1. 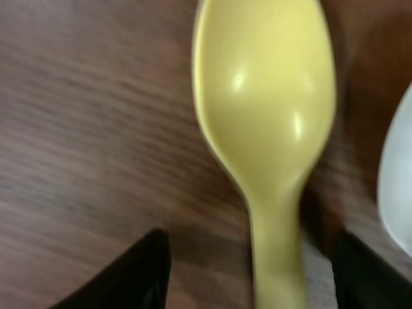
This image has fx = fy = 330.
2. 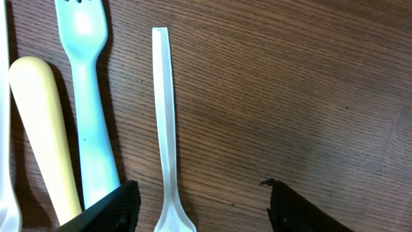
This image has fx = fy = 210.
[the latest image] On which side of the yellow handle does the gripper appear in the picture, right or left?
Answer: right
